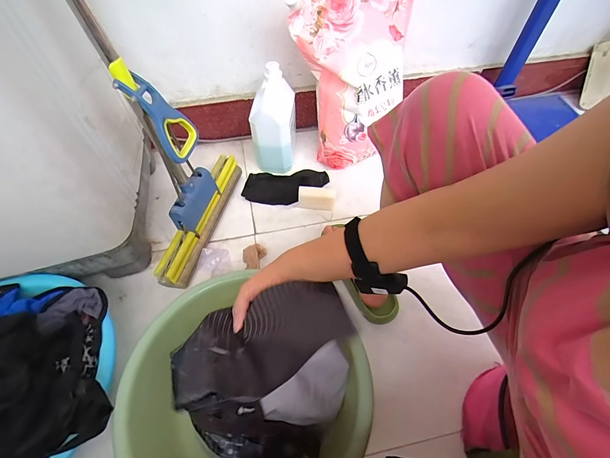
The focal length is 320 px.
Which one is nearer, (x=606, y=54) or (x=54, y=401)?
(x=54, y=401)

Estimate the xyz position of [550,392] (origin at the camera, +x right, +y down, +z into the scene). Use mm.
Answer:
(184, 122, 238)

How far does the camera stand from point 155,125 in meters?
0.550

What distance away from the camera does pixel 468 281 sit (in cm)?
45.2

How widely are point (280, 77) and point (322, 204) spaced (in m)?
0.341

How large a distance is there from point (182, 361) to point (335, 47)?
0.696 m

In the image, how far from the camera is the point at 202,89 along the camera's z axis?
0.894m

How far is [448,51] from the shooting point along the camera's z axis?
92.1 centimetres

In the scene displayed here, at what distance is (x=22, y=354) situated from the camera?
0.433 metres

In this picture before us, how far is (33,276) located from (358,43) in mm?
851

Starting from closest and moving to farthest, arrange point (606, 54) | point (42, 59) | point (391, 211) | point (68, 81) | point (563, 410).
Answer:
point (563, 410) < point (391, 211) < point (42, 59) < point (68, 81) < point (606, 54)

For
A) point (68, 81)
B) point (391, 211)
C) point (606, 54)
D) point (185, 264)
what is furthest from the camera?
point (606, 54)

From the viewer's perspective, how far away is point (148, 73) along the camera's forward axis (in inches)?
33.16

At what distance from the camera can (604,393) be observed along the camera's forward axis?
0.200m

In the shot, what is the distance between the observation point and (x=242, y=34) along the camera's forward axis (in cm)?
78.1

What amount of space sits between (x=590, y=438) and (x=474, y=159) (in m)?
0.288

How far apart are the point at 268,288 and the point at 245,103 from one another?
66.1 cm

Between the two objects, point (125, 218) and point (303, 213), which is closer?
point (125, 218)

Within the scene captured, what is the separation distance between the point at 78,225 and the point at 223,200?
345mm

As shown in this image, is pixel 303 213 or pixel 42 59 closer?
pixel 42 59

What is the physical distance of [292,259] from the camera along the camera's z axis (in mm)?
450

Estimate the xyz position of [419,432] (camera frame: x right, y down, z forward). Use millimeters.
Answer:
(210, 373, 581)

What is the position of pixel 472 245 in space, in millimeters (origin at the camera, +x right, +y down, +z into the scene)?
(173, 17, 327)
